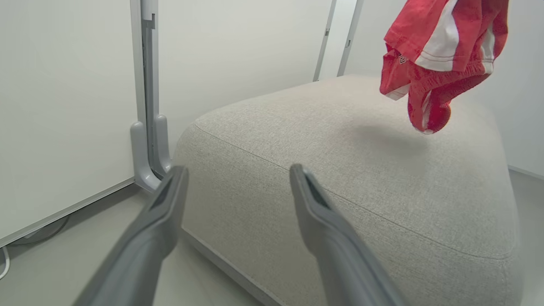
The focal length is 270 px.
Tell me how far into the scene pixel (377,184) sits, measured from the camera.
[A] 36.7 centimeters
[B] 62.6 centimeters

[A]

Please tell me the depth of the red jersey @ (419,23) as seen from the camera.
[A] 17.4 centimeters
[B] 34.5 centimeters

[B]

Checking: how far is pixel (249,5) from my camera right now?
[A] 192.5 centimeters
[B] 913.0 centimeters
[C] 88.4 centimeters
[D] 419.2 centimeters

[C]

